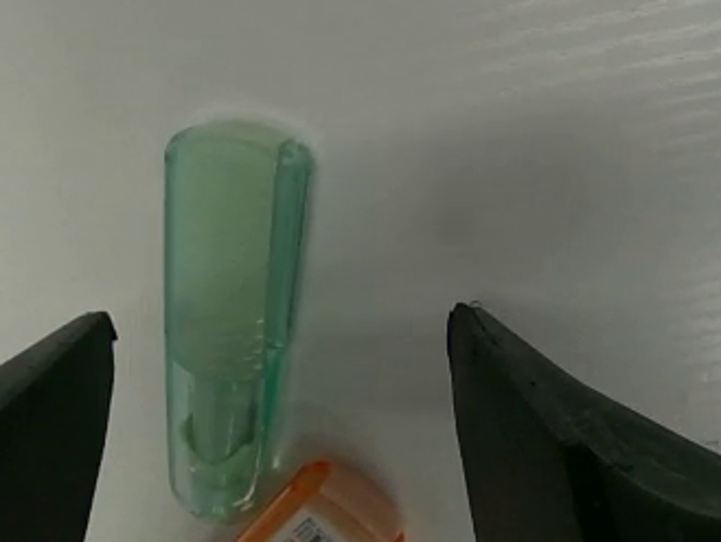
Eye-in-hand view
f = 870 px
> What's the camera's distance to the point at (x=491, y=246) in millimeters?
161 millimetres
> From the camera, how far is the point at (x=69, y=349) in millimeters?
121 millimetres
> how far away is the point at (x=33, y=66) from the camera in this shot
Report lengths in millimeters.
170 millimetres
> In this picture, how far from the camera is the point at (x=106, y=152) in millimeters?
172 millimetres
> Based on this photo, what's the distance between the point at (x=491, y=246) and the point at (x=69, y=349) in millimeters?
78 millimetres
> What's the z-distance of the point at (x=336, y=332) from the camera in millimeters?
173 millimetres
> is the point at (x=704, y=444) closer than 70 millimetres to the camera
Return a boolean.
false
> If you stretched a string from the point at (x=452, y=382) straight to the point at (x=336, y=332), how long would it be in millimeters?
27 millimetres
